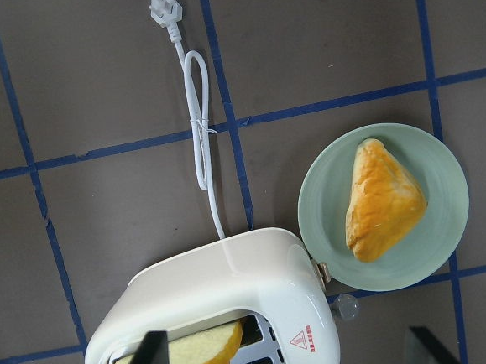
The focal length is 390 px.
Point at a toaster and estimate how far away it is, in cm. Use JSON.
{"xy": [258, 276], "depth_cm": 33.8}
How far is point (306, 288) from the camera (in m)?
0.33
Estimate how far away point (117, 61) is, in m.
0.44
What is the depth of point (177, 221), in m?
0.47
